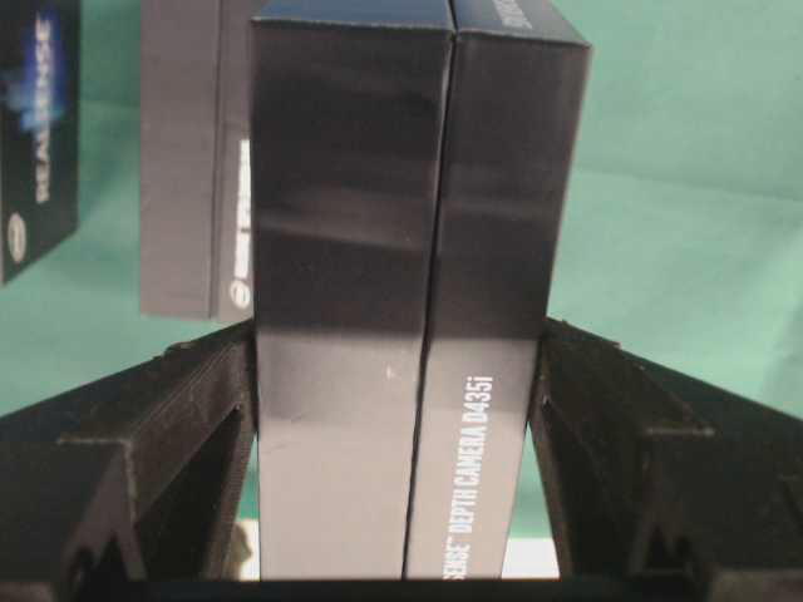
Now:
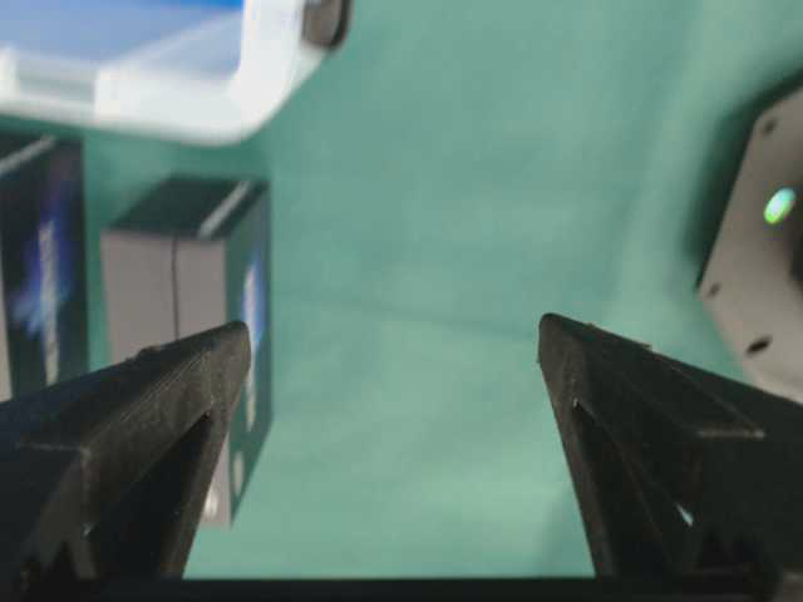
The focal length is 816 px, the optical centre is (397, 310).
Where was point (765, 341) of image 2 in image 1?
out of view
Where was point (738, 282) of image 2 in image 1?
out of view
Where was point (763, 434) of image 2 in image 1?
on the gripper
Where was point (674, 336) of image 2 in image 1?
out of view
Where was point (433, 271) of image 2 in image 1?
[664, 121]
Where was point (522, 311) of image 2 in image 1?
[752, 164]
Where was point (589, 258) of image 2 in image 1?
out of view
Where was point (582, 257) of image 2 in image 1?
out of view
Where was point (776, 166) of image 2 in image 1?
out of view
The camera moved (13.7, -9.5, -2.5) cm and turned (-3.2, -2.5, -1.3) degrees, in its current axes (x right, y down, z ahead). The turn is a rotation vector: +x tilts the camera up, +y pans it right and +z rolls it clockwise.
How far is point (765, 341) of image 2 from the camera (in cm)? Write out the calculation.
In image 1: out of view, so can't triangulate
Depth by eye ≈ 40.5 cm
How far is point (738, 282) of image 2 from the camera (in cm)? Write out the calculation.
In image 1: out of view, so can't triangulate
Depth by eye ≈ 39.4 cm
